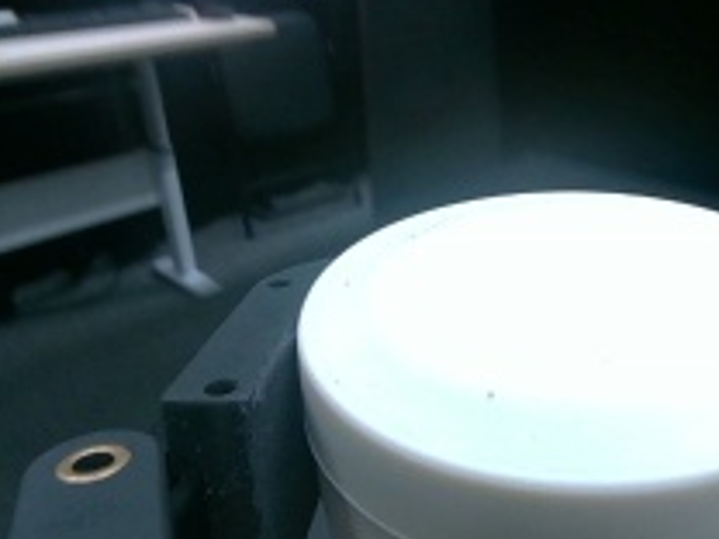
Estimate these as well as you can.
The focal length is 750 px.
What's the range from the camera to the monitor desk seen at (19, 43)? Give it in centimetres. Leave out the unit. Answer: 156
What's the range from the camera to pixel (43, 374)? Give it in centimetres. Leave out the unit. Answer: 191
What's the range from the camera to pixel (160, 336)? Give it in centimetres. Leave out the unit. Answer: 202
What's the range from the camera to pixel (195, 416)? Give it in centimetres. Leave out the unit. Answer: 7
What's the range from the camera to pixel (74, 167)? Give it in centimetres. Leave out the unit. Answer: 199
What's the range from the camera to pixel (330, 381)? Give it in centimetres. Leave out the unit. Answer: 7
